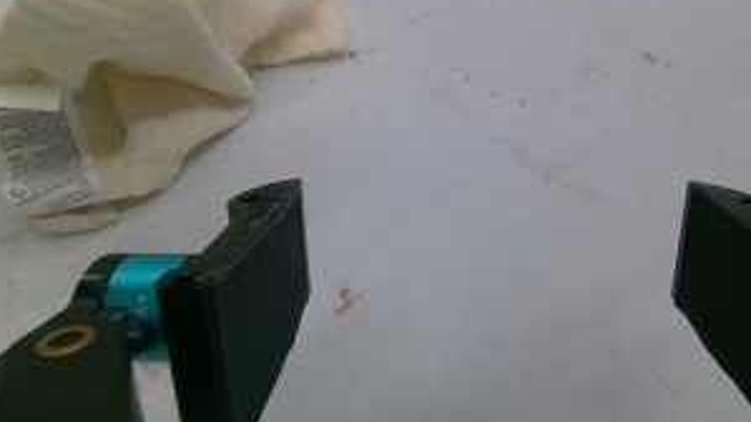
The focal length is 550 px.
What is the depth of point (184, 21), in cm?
19.0
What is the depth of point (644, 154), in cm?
22.5
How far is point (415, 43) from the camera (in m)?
0.278
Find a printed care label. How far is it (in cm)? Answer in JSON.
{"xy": [48, 184], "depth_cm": 19.5}
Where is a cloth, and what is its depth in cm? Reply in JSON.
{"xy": [151, 8], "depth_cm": 18.4}
